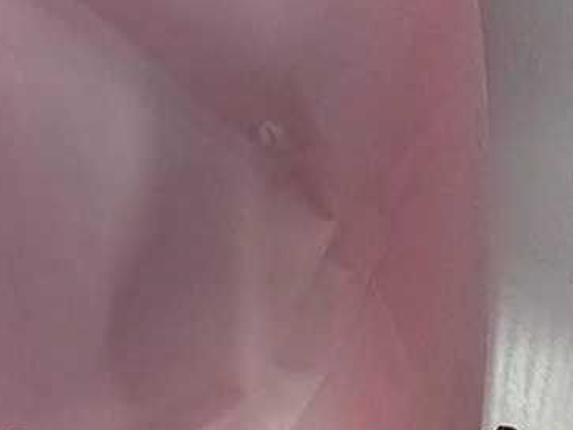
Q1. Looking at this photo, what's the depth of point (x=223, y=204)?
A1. I'd say 0.145 meters.

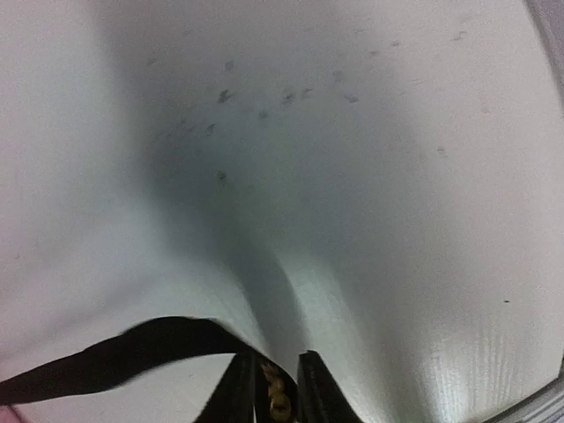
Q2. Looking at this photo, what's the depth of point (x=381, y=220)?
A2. I'd say 0.128 meters.

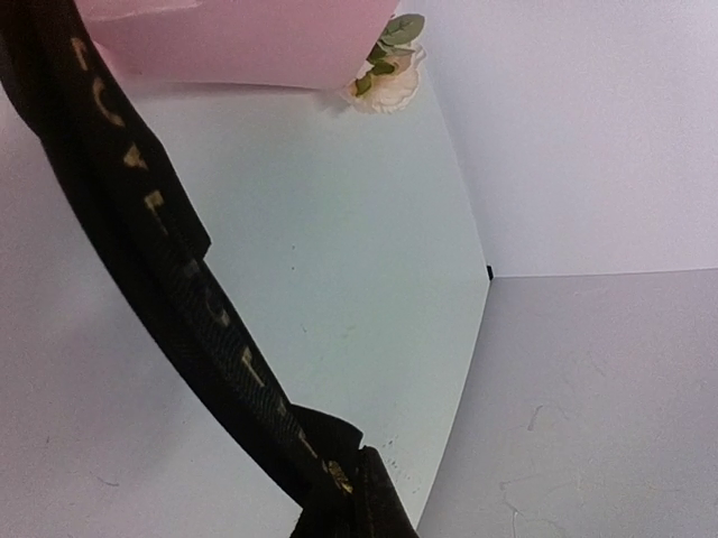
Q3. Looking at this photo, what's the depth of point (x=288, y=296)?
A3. I'd say 0.238 meters.

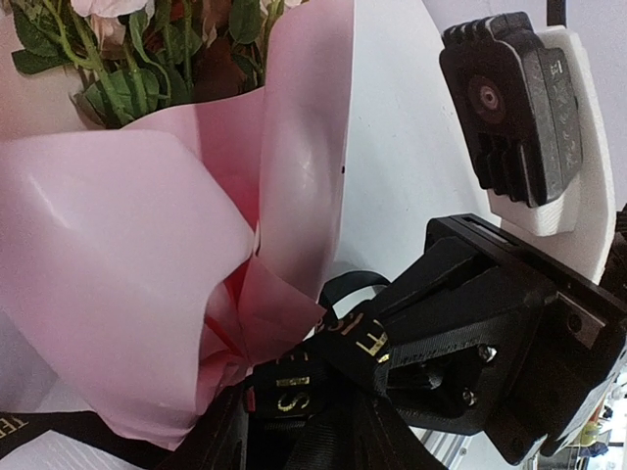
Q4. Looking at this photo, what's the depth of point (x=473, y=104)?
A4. I'd say 0.085 meters.

